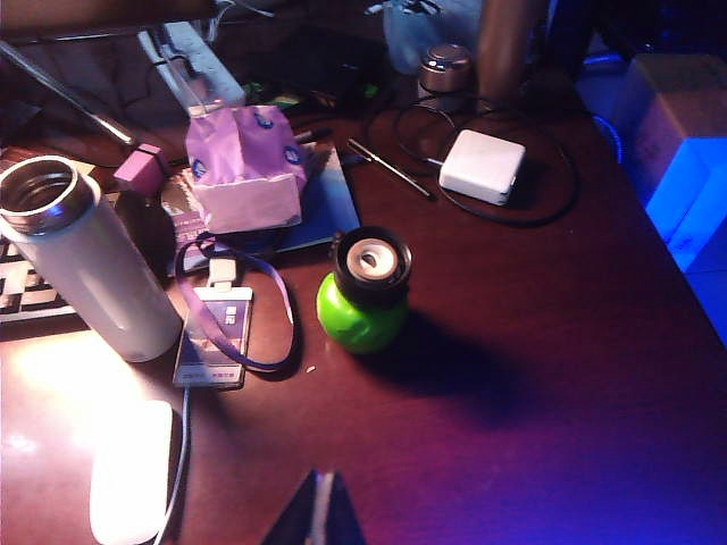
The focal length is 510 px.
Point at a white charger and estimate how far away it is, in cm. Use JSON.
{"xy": [481, 165], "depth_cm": 58.0}
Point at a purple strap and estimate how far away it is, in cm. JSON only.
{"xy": [206, 318], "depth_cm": 49.7}
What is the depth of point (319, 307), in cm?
44.7
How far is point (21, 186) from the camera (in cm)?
33.9
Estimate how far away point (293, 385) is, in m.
0.46
